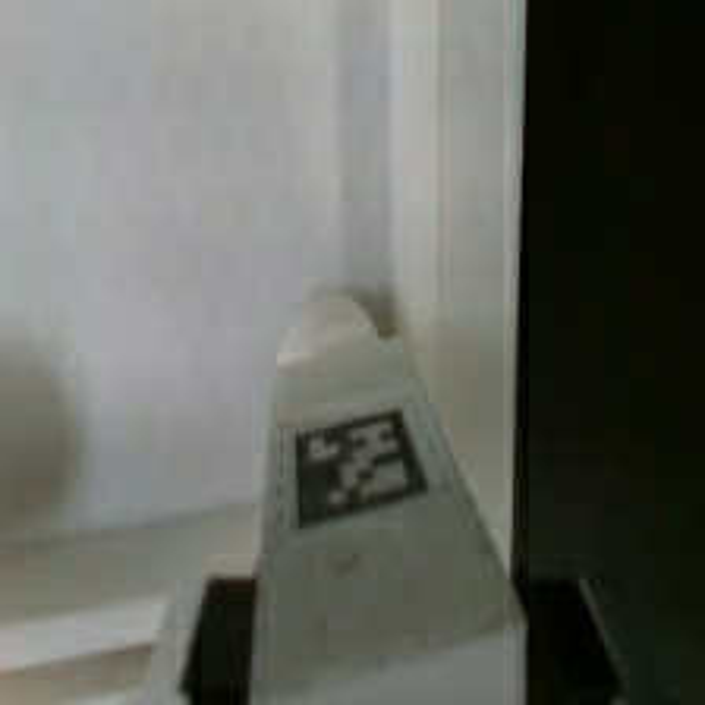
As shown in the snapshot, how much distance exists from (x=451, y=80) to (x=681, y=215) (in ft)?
0.306

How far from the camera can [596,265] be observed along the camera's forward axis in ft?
0.518

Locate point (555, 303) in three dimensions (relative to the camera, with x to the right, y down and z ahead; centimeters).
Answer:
(6.2, -0.8, 15.7)

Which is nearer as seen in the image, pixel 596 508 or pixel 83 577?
pixel 83 577

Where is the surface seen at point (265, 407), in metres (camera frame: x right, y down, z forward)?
(-0.027, 0.010, 0.146)

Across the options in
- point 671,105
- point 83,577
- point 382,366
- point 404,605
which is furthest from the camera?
point 671,105

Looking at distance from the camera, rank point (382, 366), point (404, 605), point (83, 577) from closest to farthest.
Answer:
point (404, 605) < point (382, 366) < point (83, 577)

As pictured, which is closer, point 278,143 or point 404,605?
point 404,605

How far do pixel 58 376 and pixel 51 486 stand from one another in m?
0.018

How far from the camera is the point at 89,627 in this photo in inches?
4.71

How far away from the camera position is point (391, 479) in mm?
78

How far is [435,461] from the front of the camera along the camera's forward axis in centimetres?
8.1

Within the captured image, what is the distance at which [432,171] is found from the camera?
119mm

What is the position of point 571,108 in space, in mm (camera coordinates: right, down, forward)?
(64, -40, 149)

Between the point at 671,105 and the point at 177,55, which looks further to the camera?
the point at 671,105

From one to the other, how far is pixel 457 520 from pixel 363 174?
8.4 centimetres

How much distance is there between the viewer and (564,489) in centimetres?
16.7

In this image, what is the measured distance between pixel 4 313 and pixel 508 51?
0.134m

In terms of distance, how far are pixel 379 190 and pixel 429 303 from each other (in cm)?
3.0

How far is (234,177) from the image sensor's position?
0.136 meters

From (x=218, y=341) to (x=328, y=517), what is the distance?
77 mm

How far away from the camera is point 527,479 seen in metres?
0.164

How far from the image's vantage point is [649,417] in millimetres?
169
